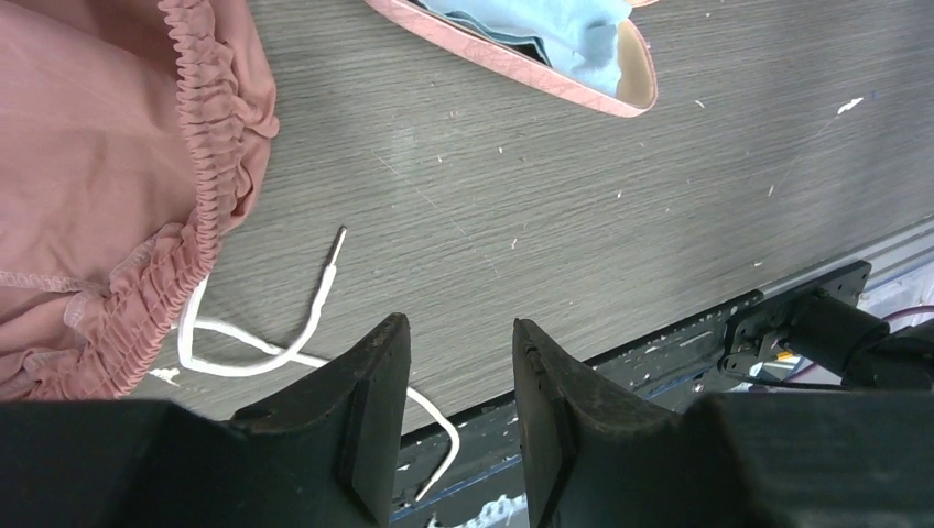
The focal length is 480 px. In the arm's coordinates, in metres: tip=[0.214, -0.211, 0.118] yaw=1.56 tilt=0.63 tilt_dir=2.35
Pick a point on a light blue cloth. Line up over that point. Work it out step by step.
Light blue cloth: at (565, 26)
Going straight down, the gripper lands at: (364, 222)
Offset right in the image: about 0.101 m
Offset up in the image: about 0.088 m
Image right, in the arm's axes = (cos(yaw), sin(yaw)) = (cos(1.56), sin(1.56)) = (0.011, 1.000)
Image up, in the arm's axes = (-sin(yaw), cos(yaw)) = (-1.000, 0.011)
Move = offset right * image right + offset up * image up = 0.101 * (0.011, 1.000) + 0.088 * (-1.000, 0.011) = (-0.087, 0.102) m
New position = tip + move = (0.214, -0.211) + (-0.087, 0.102) = (0.127, -0.109) m
Distance to move = sqrt((-0.087)^2 + 0.102^2) = 0.134 m
Lined up before moving (within 0.02 m)? 0.134 >= 0.02, so no
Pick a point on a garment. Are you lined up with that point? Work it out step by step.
Garment: at (141, 125)
Going straight down, the gripper lands at: (364, 222)
Offset right in the image: about -0.078 m
Offset up in the image: about 0.057 m
Image right, in the arm's axes = (cos(yaw), sin(yaw)) = (cos(1.56), sin(1.56)) = (0.011, 1.000)
Image up, in the arm's axes = (-sin(yaw), cos(yaw)) = (-1.000, 0.011)
Move = offset right * image right + offset up * image up = -0.078 * (0.011, 1.000) + 0.057 * (-1.000, 0.011) = (-0.058, -0.077) m
New position = tip + move = (0.214, -0.211) + (-0.058, -0.077) = (0.156, -0.288) m
Distance to move = sqrt((-0.058)^2 + (-0.077)^2) = 0.096 m
Lined up (within 0.02 m)? 0.096 >= 0.02, so no
